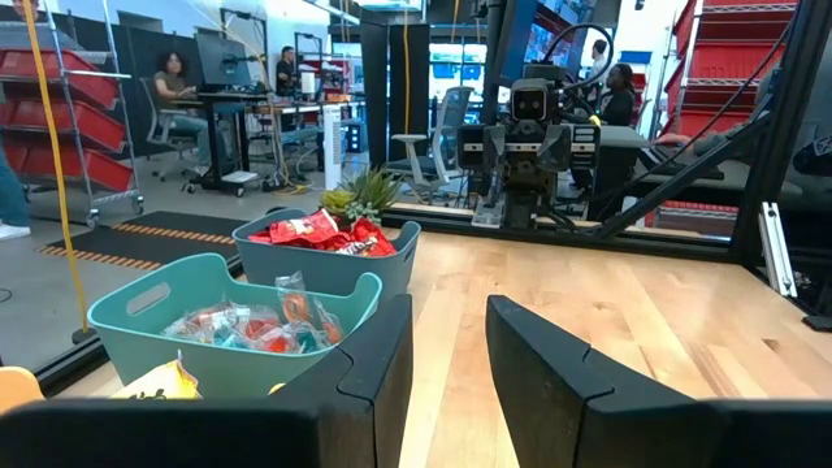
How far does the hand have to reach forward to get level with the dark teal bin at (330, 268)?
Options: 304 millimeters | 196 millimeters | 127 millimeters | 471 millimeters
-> 304 millimeters
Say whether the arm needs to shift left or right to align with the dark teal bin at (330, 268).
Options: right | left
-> left
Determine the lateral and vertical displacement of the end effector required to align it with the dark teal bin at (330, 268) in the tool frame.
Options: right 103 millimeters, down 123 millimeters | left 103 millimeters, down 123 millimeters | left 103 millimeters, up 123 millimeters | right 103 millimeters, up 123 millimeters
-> left 103 millimeters, down 123 millimeters
